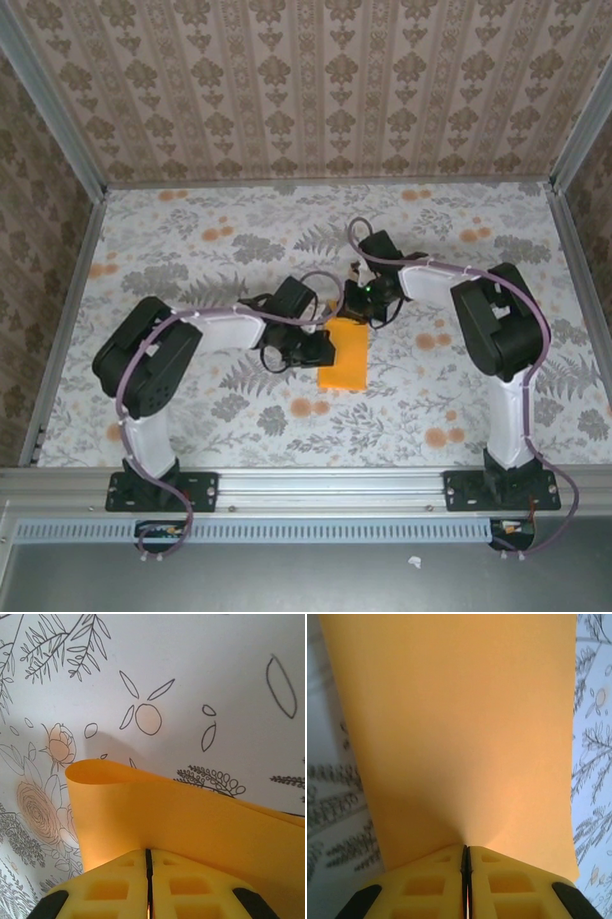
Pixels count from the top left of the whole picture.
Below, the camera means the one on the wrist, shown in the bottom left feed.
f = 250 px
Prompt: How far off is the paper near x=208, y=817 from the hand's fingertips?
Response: The fingertips are 35 millimetres from the paper near x=208, y=817.

